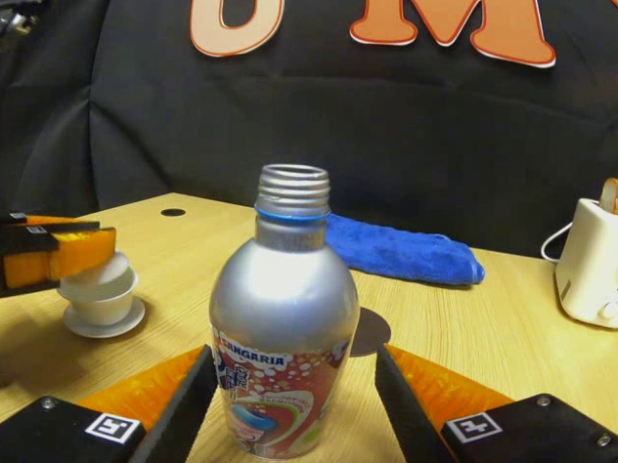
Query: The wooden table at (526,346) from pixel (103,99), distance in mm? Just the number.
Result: 909
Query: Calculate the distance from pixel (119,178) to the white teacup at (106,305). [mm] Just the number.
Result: 569
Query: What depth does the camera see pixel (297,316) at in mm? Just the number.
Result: 100
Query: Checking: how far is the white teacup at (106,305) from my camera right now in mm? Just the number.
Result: 212
